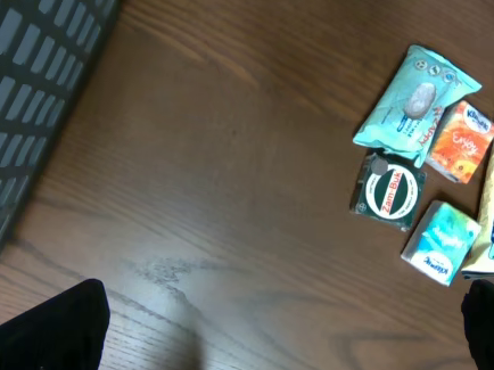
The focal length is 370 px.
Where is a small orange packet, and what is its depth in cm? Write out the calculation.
Pixel: (468, 131)
Edge pixels: (444, 174), (477, 111)
Apparent span = √((477 − 444)² + (174 − 111)²) = 71 px
Actual span ≈ 7.5 cm
Distance from the camera = focal length × actual span / apparent span = 370 × 7.5 / 71 = 39.1 cm
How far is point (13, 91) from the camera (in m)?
0.237
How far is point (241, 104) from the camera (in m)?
0.385
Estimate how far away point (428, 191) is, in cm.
41.0
